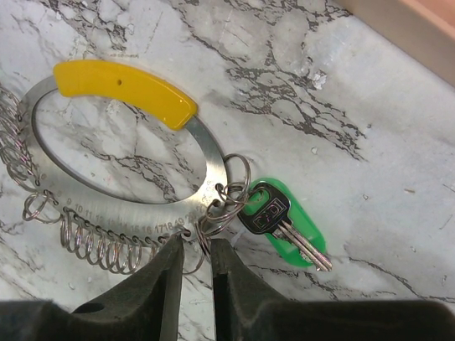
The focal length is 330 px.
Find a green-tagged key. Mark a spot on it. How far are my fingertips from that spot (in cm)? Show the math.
Where the fingertips would meet: pixel (196, 243), depth ≈ 14.9 cm
Green-tagged key: pixel (274, 214), depth ≈ 15.4 cm
Ahead = object depth - fingertip depth = 15.4 - 14.9 = 0.5 cm
Right of the fingertips ≈ 3.6 cm
Down from the fingertips ≈ -1.3 cm
Straight-line distance = √(ahead² + right² + down²) = √(0.5² + 3.6² + (-1.3)²) = 3.9 cm
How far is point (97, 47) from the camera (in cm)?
16.6
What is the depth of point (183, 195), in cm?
17.2
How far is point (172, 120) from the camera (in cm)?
15.9
